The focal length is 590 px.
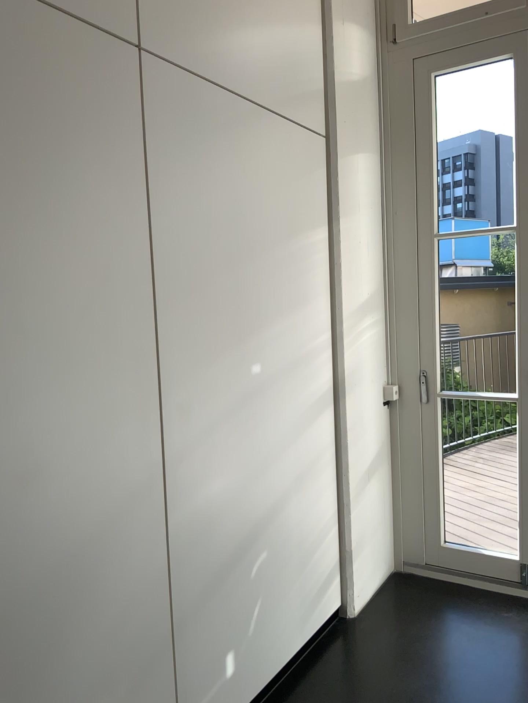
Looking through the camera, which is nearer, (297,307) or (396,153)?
(297,307)

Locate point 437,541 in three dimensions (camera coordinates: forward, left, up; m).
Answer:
(3.00, -0.88, -0.98)

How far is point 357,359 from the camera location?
2.75 meters

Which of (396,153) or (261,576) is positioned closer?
(261,576)

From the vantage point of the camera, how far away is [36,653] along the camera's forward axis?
131 cm

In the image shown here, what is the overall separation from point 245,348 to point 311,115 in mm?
1076

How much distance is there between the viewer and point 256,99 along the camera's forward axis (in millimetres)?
2070

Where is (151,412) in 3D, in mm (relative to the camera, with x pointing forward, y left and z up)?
(1625, 315, -173)

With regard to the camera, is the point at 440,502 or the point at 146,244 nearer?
the point at 146,244

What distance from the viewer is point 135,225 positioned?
1.56 m

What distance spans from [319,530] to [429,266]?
1.36 meters

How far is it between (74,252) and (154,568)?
0.89 metres

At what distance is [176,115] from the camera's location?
67.2 inches

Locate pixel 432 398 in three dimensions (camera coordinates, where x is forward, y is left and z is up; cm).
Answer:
(293, -83, -24)

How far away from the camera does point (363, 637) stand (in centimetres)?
249

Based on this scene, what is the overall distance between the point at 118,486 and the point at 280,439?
84 centimetres

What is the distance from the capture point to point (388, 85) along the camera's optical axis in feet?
9.43

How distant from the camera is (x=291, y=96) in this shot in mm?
2287

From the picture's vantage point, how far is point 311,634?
7.96ft

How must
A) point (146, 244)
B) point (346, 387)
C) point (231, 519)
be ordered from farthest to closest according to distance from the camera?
point (346, 387), point (231, 519), point (146, 244)

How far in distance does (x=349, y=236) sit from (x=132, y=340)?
143 centimetres

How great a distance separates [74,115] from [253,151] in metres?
0.79

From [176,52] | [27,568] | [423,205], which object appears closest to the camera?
[27,568]
